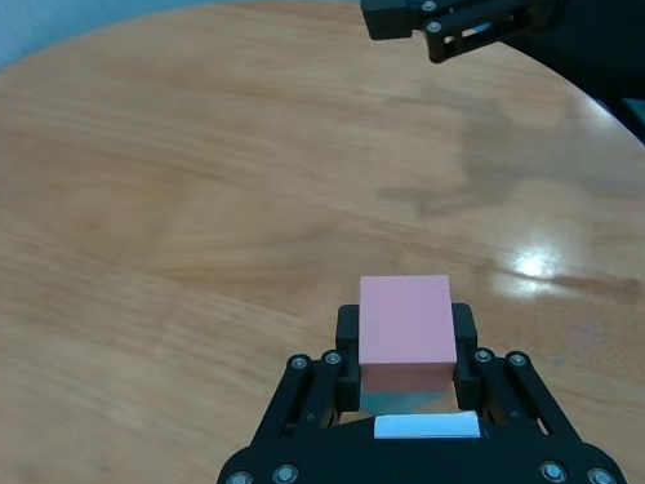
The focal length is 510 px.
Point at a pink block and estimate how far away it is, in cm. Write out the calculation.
Location: (406, 322)
Edges: (406, 277), (408, 390)
Size in pixels = √((408 − 406)² + (390 − 277)²) = 113 px
Actual size ≈ 3.6 cm
Distance = focal length × actual size ÷ size in pixels = 510 × 3.6 ÷ 113 = 16.2 cm
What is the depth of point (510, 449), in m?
0.099
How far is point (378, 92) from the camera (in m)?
0.397
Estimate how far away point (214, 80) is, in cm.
40.9
